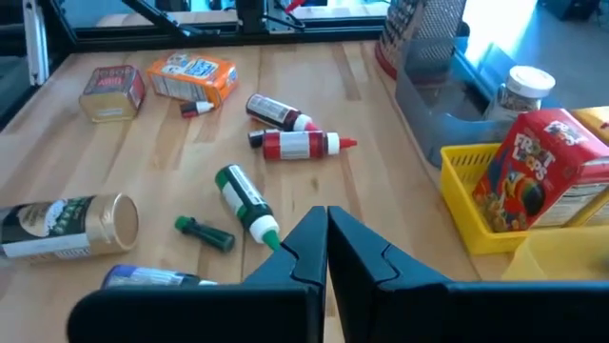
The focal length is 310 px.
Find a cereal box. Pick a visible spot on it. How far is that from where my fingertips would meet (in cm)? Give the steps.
Where the fingertips would meet: pixel (332, 221), depth ≈ 10.9 cm
Cereal box: pixel (539, 176), depth ≈ 26.1 cm
Forward = object depth − fingertip depth = 26.1 − 10.9 = 15.2 cm
Right of the fingertips ≈ 19.2 cm
Down from the fingertips ≈ -1.2 cm
Distance = √(forward² + right² + down²) = √(15.2² + 19.2² + (-1.2)²) = 24.5 cm
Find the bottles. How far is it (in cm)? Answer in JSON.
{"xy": [304, 144], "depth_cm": 38.2}
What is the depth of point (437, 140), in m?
0.364
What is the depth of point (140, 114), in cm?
47.1
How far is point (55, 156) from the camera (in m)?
0.411
